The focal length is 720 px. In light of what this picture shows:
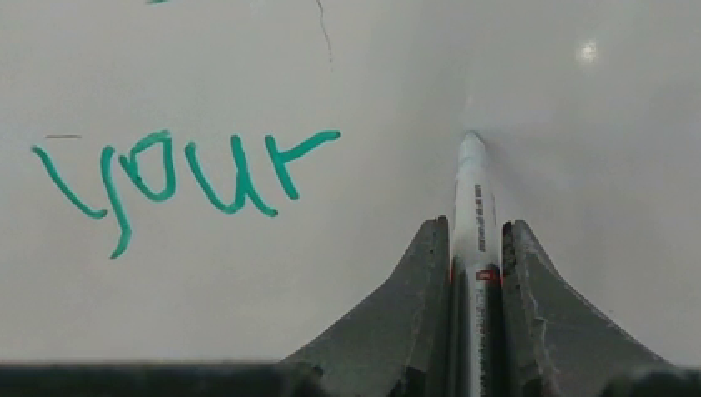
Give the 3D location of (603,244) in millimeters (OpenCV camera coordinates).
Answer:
(82, 15, 224)

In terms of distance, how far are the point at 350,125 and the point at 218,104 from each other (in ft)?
0.133

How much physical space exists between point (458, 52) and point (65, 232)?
150mm

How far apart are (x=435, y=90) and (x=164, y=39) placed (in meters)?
0.081

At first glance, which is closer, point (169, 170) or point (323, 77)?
point (323, 77)

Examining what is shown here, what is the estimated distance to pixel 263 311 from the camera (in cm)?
26.6

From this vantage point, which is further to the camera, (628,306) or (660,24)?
(628,306)

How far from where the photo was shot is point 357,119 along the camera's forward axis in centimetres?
22.2

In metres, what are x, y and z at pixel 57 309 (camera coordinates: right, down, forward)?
(-0.103, 0.039, 0.285)

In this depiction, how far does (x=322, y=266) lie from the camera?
25.1cm

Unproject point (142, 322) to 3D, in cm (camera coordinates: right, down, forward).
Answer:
(-7.3, 4.4, 28.0)

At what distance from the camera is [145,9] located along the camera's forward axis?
0.218 metres

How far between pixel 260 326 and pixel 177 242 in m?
0.042

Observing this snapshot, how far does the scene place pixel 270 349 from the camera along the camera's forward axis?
0.897 ft

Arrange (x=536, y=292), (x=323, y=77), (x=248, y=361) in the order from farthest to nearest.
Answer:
(x=248, y=361) > (x=323, y=77) > (x=536, y=292)

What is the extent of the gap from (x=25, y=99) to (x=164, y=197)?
5.0 cm

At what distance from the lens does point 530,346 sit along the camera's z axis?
0.273 feet

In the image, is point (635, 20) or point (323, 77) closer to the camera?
point (635, 20)

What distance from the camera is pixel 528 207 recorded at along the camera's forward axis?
0.223 meters

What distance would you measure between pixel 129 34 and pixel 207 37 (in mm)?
23

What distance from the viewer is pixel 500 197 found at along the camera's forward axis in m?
0.224

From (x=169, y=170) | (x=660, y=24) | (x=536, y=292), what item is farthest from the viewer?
(x=169, y=170)

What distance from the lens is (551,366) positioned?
0.075 metres
